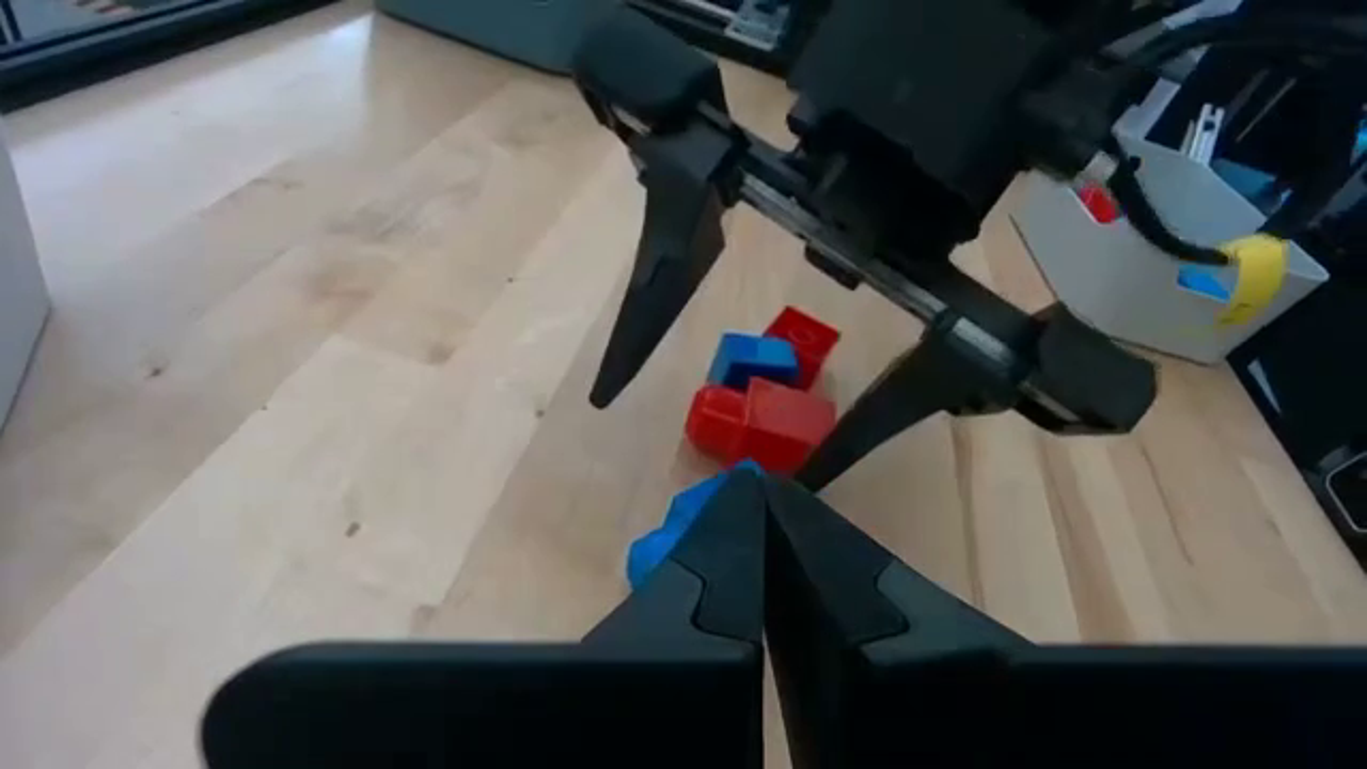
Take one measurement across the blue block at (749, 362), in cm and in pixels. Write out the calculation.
Real span ≈ 3.7 cm
Edge pixels: (712, 362), (797, 362)
Span in pixels = 797 - 712 = 85 px
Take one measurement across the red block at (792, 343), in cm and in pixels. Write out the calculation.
Real span ≈ 3.1 cm
Edge pixels: (767, 329), (822, 361)
Span in pixels = √((822 - 767)² + (361 - 329)²) = 64 px
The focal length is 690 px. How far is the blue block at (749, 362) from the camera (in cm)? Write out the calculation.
Distance from the camera = focal length · real span / span in pixels = 690 · 3.7 / 85 = 30.0 cm
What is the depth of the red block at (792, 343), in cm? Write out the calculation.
Distance from the camera = focal length · real span / span in pixels = 690 · 3.1 / 64 = 33.4 cm
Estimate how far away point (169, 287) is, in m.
0.277
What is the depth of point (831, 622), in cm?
6.2
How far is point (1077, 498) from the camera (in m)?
0.338
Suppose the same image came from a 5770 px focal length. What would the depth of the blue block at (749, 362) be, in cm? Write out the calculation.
Distance from the camera = focal length · real span / span in pixels = 5770 · 3.7 / 85 = 251.2 cm
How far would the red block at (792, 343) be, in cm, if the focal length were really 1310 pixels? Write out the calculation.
Distance from the camera = focal length · real span / span in pixels = 1310 · 3.1 / 64 = 63.5 cm
